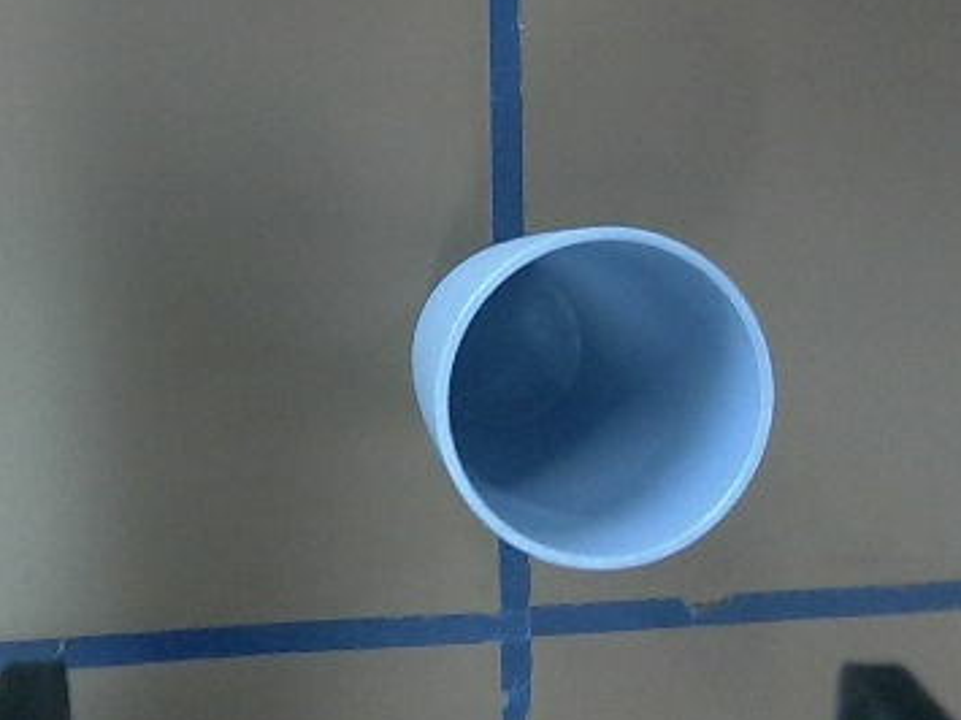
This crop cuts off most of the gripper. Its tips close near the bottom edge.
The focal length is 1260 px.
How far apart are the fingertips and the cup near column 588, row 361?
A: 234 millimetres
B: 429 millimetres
A
